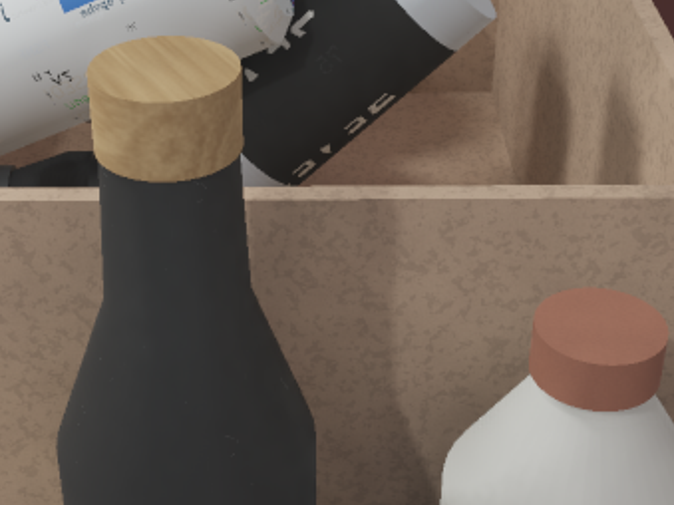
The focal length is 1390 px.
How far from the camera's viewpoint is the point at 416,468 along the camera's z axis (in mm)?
396

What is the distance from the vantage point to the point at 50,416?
15.04 inches

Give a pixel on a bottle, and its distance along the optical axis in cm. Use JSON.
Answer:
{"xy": [356, 44], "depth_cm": 42.1}

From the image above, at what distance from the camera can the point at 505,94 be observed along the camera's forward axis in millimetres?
719

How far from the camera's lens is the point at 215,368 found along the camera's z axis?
0.947ft

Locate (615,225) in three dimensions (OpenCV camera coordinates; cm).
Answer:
(7.0, -0.7, 35.3)

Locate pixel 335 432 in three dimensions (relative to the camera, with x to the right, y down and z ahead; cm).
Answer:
(-0.1, 5.0, 38.8)

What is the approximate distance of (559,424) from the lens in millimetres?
318

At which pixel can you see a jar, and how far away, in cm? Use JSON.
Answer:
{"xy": [28, 20], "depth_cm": 39.0}

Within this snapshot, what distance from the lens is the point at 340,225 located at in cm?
35.1

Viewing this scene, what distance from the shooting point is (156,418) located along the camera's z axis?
0.948 feet

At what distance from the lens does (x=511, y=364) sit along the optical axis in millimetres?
377
